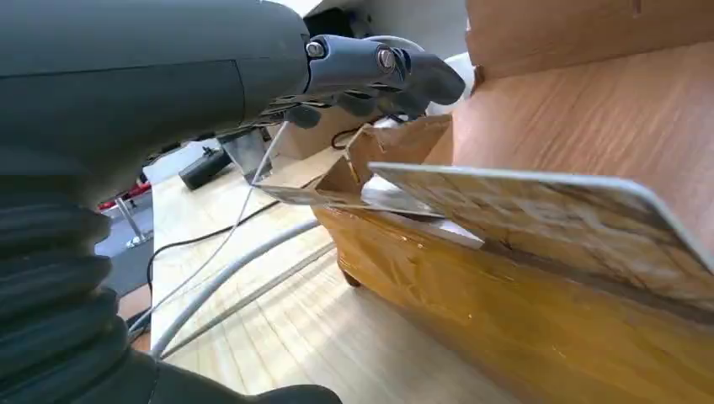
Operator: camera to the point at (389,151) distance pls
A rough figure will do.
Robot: ~9 inches.
